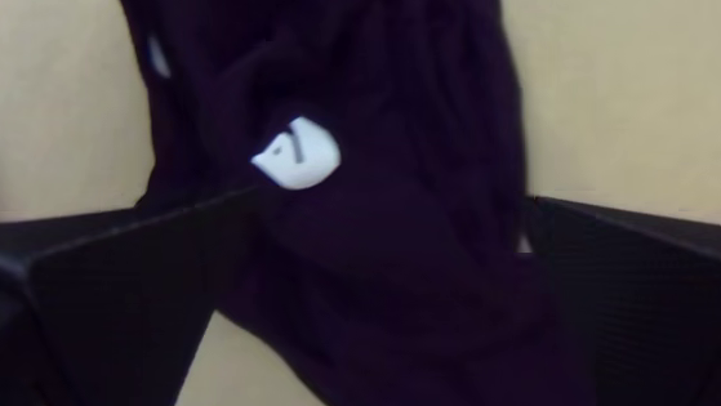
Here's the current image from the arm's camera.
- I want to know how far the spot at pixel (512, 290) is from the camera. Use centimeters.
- The depth is 23.7 centimeters.
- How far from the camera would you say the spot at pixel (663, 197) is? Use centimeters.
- The camera is 25.3 centimeters from the spot at pixel (663, 197).
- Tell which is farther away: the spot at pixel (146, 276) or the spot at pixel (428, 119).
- My answer is the spot at pixel (428, 119).
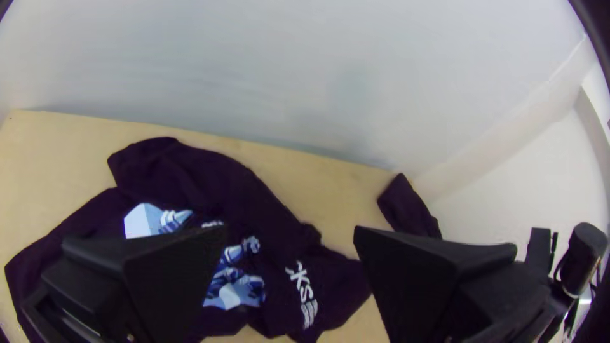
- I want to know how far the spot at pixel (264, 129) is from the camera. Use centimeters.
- The depth is 46.4 centimeters.
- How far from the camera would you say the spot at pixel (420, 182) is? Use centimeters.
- The camera is 102.2 centimeters from the spot at pixel (420, 182).
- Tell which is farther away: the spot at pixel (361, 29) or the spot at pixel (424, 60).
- My answer is the spot at pixel (424, 60).
